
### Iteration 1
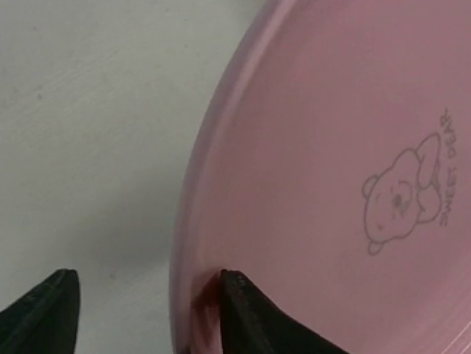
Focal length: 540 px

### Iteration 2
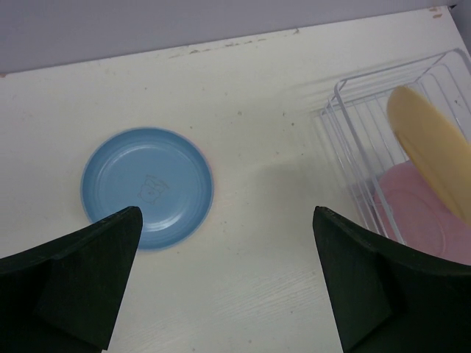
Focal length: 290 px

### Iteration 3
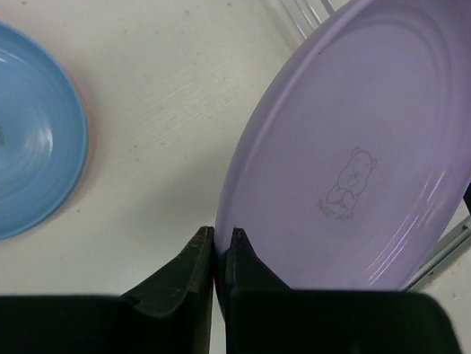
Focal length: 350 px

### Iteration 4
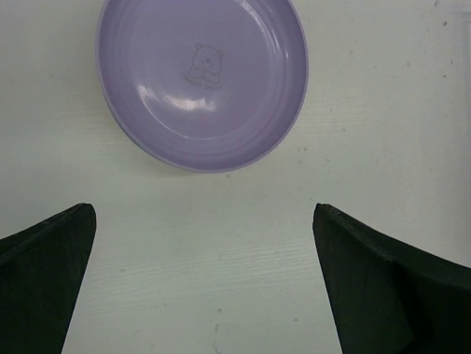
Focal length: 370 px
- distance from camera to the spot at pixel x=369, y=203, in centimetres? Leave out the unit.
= 43.7
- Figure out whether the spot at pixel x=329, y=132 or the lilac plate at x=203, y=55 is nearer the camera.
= lilac plate at x=203, y=55
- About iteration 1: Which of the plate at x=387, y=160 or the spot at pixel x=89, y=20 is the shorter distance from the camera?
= plate at x=387, y=160
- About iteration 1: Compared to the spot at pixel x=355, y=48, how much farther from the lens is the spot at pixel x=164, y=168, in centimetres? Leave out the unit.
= 25.0
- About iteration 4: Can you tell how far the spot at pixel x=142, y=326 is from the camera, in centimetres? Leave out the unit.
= 39.3
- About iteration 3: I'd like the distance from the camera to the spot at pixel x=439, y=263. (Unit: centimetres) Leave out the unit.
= 50.7
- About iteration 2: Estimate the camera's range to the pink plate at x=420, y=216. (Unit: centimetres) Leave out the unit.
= 41.8
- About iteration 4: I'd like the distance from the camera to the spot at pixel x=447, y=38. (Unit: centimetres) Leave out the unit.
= 44.4
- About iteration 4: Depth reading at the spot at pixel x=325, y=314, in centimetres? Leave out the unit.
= 43.6
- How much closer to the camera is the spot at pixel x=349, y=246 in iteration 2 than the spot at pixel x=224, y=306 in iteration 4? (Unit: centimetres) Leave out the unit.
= 30.7
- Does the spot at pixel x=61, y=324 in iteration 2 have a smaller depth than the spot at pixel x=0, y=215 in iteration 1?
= yes
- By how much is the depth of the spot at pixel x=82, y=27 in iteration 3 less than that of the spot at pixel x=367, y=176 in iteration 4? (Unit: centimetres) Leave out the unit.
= 5.9
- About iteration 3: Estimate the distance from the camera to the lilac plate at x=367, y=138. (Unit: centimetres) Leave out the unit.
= 18.7
